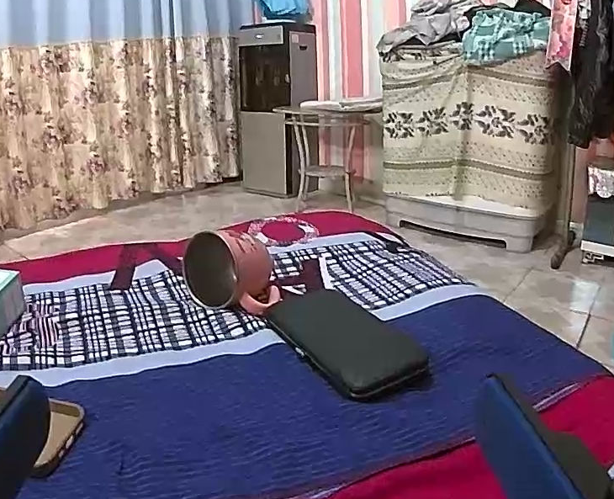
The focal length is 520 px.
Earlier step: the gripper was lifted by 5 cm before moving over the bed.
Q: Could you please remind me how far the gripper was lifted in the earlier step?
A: 5 cm
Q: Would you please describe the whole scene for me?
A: A pink mug lies on its side next to a black rectangular case on a bed with a blue, red and plaid cover, and two dark blue gripper fingers show at the lower edges. Behind the bed are floral curtains, a small side table, a tall dark and grey appliance, and a cloth-covered item with clothes piled on top. The floor is tiled.
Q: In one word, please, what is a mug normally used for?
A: Drinking
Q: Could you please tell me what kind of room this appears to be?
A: A bedroom
Q: What distance is there between the black wallet-like case at (346, 346) and the tipped pink mug at (224, 270) in mm?
A: 148
